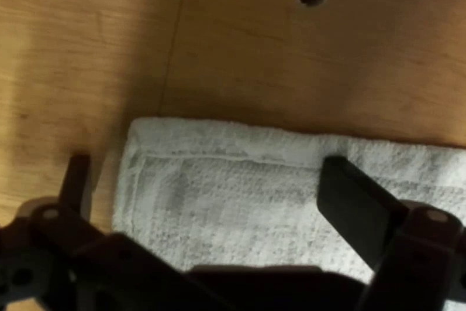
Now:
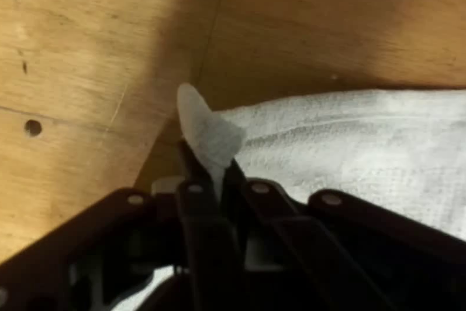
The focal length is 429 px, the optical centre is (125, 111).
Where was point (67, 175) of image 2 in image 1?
out of view
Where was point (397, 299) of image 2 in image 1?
on the gripper
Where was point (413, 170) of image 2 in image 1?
hidden
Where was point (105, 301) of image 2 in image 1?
on the gripper
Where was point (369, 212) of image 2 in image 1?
on the gripper
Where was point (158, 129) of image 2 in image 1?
hidden
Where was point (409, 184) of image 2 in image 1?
hidden
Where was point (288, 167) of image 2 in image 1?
hidden
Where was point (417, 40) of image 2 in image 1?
[433, 126]
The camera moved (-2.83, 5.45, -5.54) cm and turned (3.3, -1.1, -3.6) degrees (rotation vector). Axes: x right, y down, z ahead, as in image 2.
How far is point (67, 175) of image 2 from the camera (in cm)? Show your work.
In image 1: out of view, so can't triangulate
Estimated depth ≈ 23.7 cm
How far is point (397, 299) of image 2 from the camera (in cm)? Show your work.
In image 1: it moves with the camera, so can't triangulate
Estimated depth ≈ 10.7 cm
